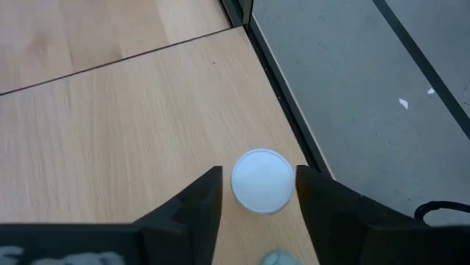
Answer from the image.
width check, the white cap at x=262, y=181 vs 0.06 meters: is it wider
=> no
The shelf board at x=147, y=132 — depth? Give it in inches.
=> 6.4 inches
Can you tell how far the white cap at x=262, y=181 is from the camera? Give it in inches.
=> 3.7 inches
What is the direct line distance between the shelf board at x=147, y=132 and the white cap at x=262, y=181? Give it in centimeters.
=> 10.1 centimeters
